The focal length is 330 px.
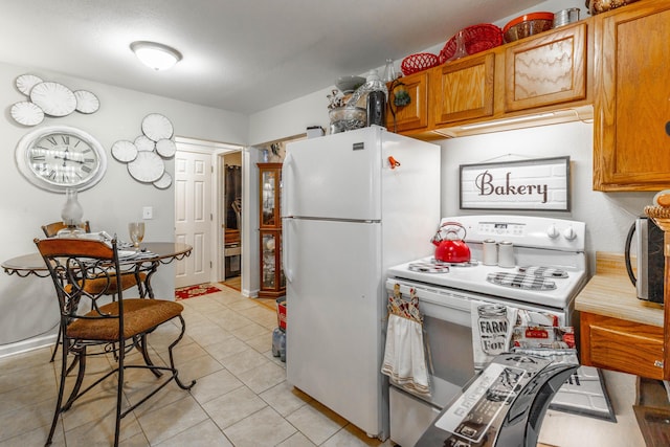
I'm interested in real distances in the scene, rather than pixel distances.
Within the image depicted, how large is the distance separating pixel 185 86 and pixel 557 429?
3.49 metres

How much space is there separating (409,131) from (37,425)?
8.89ft

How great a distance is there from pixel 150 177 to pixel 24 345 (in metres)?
1.74

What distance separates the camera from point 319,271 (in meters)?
1.95

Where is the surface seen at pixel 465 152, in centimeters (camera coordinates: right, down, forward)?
(86, -47, 217)

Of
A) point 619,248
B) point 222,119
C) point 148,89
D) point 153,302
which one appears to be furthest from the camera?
point 222,119

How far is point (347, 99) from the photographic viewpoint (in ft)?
7.49

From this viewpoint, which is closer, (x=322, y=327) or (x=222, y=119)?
(x=322, y=327)

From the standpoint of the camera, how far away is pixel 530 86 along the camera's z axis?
156cm

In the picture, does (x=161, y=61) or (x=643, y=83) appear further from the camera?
(x=161, y=61)

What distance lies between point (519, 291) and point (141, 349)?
7.86ft

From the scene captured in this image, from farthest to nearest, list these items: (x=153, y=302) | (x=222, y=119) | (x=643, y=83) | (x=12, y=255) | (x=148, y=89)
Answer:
(x=222, y=119)
(x=148, y=89)
(x=12, y=255)
(x=153, y=302)
(x=643, y=83)

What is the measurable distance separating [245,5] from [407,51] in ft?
3.75

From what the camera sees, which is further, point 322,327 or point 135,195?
point 135,195

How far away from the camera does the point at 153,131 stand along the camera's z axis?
3.34m

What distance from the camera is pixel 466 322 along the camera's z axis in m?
1.41

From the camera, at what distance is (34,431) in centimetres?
178

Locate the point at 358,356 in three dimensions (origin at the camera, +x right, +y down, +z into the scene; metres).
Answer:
(0.13, 0.71, 1.76)

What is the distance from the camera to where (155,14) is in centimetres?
188

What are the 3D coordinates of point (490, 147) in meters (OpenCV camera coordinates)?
(0.97, -0.48, 2.06)

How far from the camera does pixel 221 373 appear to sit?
2.43m

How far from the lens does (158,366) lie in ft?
7.54

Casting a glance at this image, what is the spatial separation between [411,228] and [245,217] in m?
2.85
